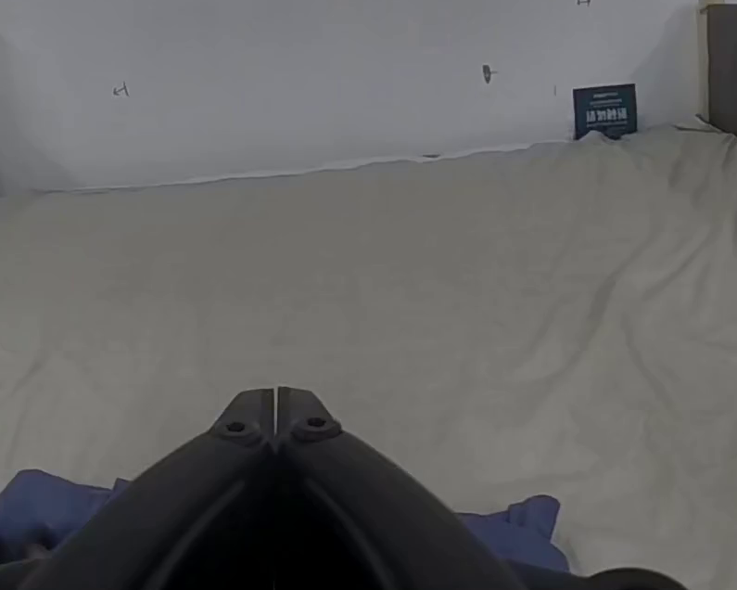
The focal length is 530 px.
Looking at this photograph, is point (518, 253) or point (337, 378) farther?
point (518, 253)

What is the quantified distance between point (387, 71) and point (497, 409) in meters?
0.982

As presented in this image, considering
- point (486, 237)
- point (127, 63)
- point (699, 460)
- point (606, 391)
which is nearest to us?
point (699, 460)

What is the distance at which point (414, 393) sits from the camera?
0.509 meters

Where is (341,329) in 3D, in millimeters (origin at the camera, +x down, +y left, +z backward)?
(41, 30, -612)

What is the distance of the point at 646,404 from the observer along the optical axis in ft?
1.469

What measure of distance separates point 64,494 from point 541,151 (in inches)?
45.51

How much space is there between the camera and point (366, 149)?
130.9 centimetres

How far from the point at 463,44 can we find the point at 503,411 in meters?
0.996

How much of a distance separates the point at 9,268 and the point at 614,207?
106.8 cm

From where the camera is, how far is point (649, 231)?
70.5 cm

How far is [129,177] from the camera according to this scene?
1382 millimetres

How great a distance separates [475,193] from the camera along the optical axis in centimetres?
96.2

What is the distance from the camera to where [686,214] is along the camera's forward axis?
723 millimetres

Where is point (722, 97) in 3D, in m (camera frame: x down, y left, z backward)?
(-0.404, -0.871, -1.032)

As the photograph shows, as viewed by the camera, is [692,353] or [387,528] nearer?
[387,528]

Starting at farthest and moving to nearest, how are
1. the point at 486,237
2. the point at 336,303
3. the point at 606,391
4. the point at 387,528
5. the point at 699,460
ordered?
the point at 486,237, the point at 336,303, the point at 606,391, the point at 699,460, the point at 387,528

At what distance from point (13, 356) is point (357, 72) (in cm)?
100.4

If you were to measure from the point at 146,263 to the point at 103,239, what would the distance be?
19.1 centimetres

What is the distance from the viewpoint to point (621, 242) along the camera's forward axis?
695 mm

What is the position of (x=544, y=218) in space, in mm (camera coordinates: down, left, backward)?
(-111, -282, -811)

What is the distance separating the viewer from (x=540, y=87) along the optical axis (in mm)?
1213
